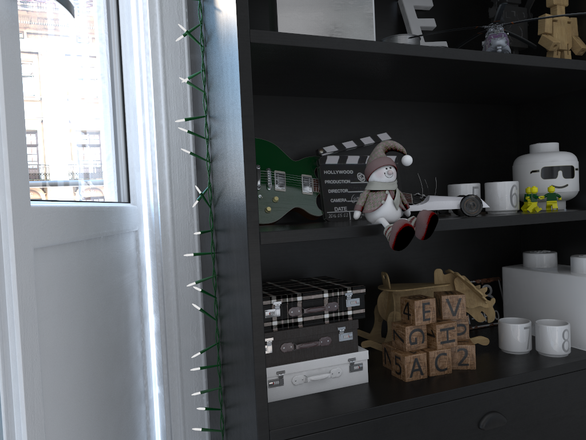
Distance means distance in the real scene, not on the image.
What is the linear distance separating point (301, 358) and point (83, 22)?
710 mm

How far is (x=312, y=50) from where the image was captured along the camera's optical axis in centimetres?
81

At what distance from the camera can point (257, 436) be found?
0.77m

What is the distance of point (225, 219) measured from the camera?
87 centimetres

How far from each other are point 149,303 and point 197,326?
0.18m

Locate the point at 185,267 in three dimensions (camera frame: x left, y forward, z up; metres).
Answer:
(0.23, 1.08, -0.09)

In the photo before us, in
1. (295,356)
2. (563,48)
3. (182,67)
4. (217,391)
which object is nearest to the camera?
(295,356)

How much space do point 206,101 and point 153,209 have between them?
29cm

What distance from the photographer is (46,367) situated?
67 cm

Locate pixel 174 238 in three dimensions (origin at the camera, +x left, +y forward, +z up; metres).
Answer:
(0.25, 1.07, -0.03)

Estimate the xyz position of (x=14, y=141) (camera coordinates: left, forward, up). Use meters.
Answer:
(0.33, 0.60, 0.10)

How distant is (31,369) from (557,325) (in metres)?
1.02

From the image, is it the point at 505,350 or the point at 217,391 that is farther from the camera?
the point at 505,350

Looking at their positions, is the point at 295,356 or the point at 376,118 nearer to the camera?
the point at 295,356

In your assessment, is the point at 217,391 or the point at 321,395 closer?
the point at 321,395

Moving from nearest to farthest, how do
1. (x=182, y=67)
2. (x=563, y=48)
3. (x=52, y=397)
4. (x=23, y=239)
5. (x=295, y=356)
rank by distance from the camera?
(x=23, y=239), (x=52, y=397), (x=295, y=356), (x=182, y=67), (x=563, y=48)

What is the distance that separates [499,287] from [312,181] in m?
0.64

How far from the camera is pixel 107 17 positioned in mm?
1036

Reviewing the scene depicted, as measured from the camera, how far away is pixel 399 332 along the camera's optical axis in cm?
99

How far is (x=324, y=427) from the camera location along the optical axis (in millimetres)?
809

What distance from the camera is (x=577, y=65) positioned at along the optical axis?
1013mm

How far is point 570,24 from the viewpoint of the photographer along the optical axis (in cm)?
119

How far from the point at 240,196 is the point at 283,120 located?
1.34 feet
